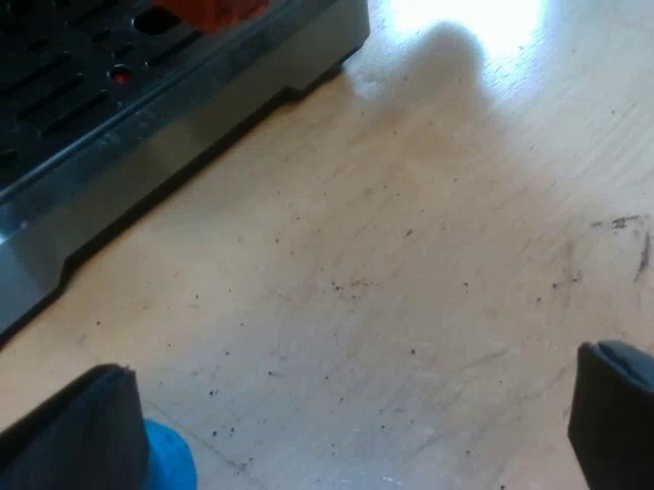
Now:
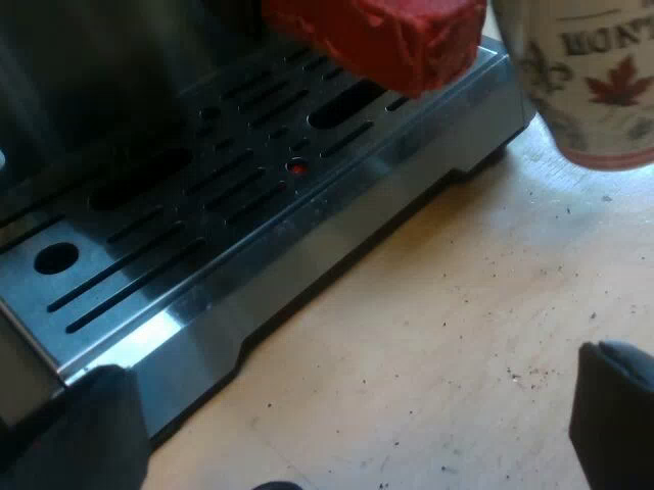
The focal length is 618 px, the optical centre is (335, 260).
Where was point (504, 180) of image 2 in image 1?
[338, 99]
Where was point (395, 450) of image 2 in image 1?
[226, 360]
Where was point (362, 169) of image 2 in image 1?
[192, 82]
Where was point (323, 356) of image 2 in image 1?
[155, 273]
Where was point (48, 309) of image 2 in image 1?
out of view
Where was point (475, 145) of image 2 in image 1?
[311, 62]
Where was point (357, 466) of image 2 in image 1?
[187, 376]
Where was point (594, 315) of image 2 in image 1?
[410, 232]
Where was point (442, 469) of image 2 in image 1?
[269, 373]
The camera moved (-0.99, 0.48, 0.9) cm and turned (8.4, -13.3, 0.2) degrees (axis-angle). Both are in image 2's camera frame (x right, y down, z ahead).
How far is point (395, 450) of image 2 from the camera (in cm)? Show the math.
Match in image 1: (226, 360)
Lens distortion: small
Without the rotation = (226, 360) rotated by (-8.4, 13.3, -0.2) degrees = (370, 454)
Disparity in x = 370 - 395 = -25 px
Pixels from centre = 370 - 335 = 35 px
Depth = (focal length * move right - pixels from centre * move ahead) / disparity = (618 * (-0.99) - 35 * 0.9) / (-25) = (-611.82 - 31.5) / (-25) = -643.32 / (-25) = 25.7 cm
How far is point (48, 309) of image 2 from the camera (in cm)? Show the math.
Match in image 1: out of view, so can't triangulate
Depth: about 25.0 cm
